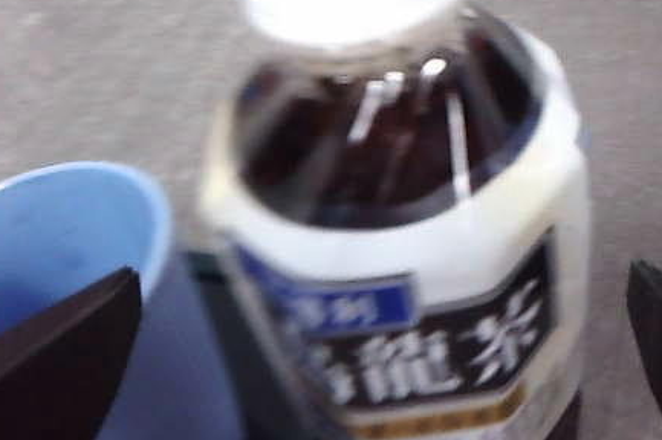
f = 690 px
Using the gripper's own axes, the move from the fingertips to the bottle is 0 centimetres right, 3 centimetres up and 2 centimetres back.
